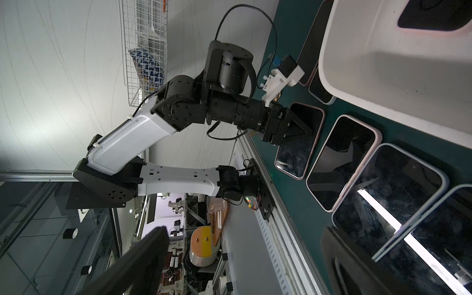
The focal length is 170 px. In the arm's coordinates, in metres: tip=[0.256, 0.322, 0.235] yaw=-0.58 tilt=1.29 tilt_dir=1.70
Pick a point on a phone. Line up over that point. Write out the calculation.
Phone: pixel (353, 140)
Where the gripper would land: (429, 227)
Error right in the picture: about -0.055 m
Error up in the picture: about 0.112 m
Picture right, in the arm's axes = (cos(yaw), sin(yaw)) = (cos(-0.58), sin(-0.58)) = (0.836, -0.548)
Picture up, in the arm's axes = (-sin(yaw), cos(yaw)) = (0.548, 0.836)
Move = error right * picture right + error up * picture up = -0.055 * (0.836, -0.548) + 0.112 * (0.548, 0.836) = (0.015, 0.124) m
Target = tip + move = (0.256, 0.322) + (0.015, 0.124) = (0.271, 0.446) m
Length of the move = sqrt(0.015^2 + 0.124^2) = 0.125 m
Already lined up (within 0.02 m)? 0.125 >= 0.02, so no
